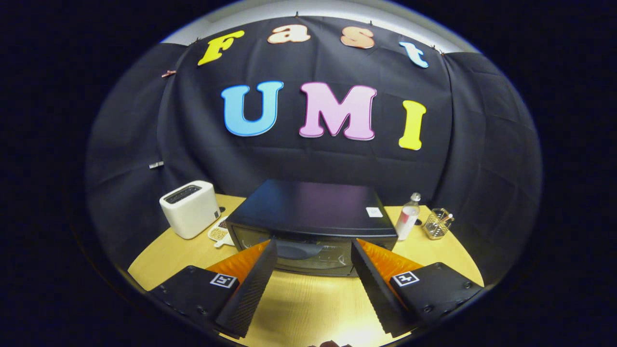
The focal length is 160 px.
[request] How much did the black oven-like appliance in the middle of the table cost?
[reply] I can't tell its price from a photo.
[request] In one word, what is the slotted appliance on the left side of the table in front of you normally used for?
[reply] Toasting
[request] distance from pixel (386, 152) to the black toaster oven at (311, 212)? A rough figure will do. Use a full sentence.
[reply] Measured point to point, pixel (386, 152) and the black toaster oven at (311, 212) are 66 cm apart.
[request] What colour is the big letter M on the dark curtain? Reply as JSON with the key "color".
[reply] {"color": "pink"}
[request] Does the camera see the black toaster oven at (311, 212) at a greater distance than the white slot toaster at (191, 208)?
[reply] No
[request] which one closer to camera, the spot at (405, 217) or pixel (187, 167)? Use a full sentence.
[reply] Between the spot at (405, 217) and pixel (187, 167), the lens is nearest to the spot at (405, 217).
